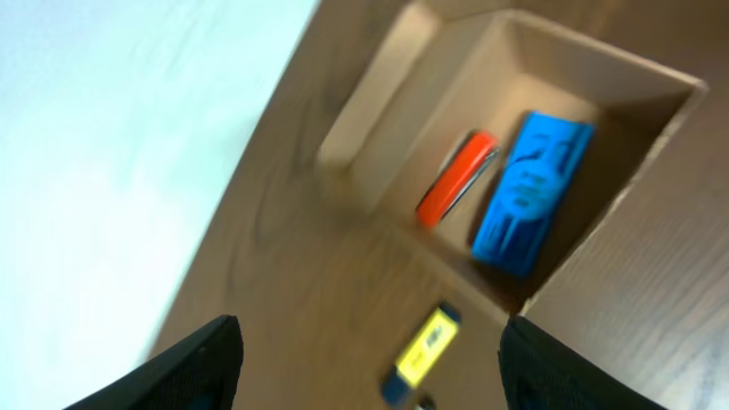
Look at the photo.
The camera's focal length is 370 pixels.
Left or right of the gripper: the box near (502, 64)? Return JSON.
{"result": "right"}
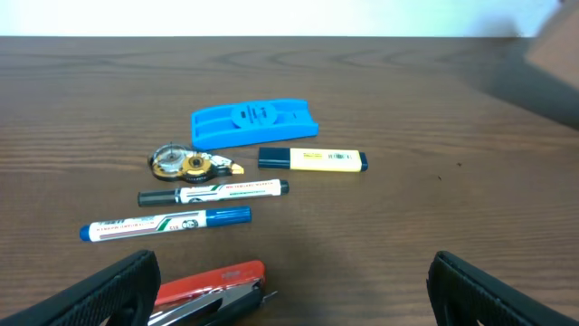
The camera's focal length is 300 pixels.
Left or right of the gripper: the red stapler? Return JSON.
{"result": "left"}
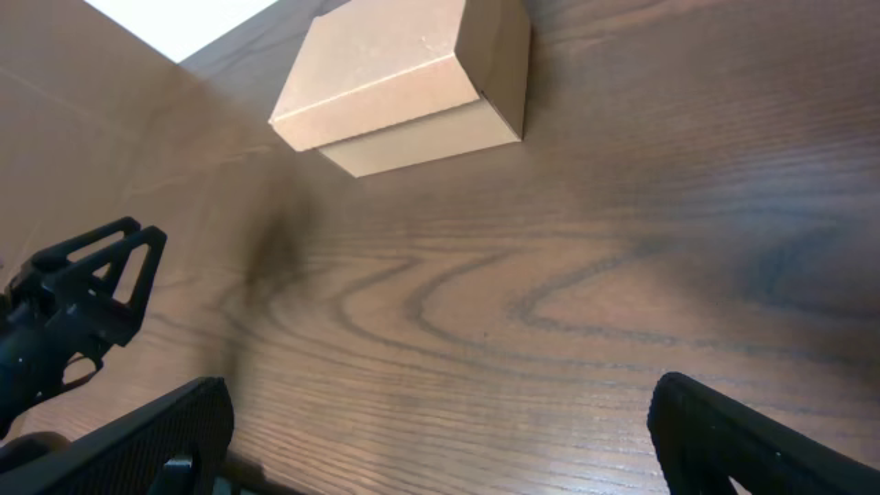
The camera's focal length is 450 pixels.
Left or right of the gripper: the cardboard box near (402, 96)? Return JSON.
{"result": "left"}
